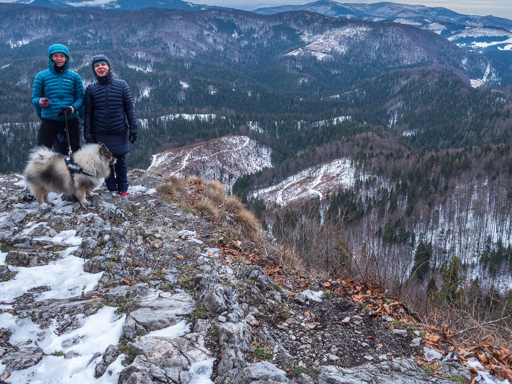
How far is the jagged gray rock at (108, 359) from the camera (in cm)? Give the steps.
Edge pixels: (115, 345), (96, 377)
Physical size ≈ 38.1 cm
Size in the image = sqrt((115 - 96)^2 + (377 - 345)^2) = 37 px
Focal length ≈ 330 px
Distance from the camera = focal length * physical size / size in the image = 330 * 38.1 / 37 = 339.8 cm
